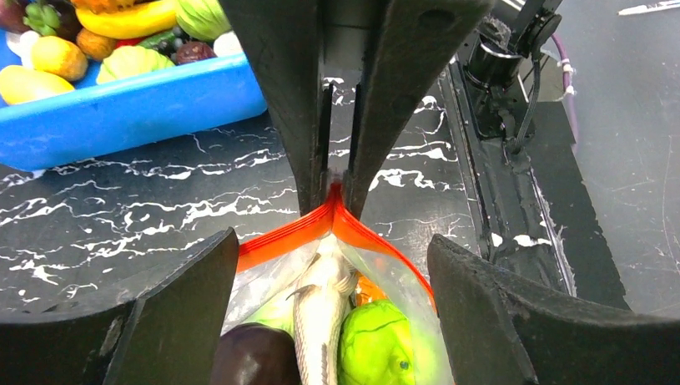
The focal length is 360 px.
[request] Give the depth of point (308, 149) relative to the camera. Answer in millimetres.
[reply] 124
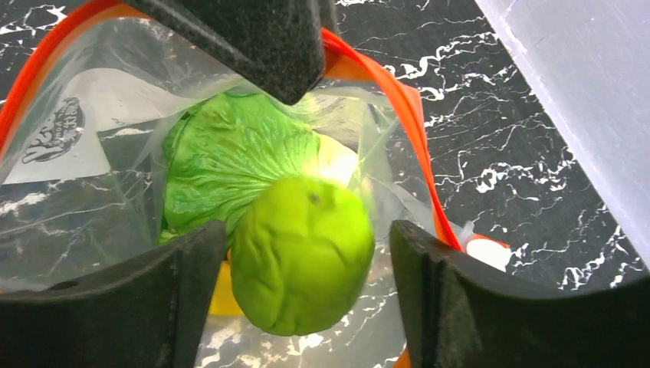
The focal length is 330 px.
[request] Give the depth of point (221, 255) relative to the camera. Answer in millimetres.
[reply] 141
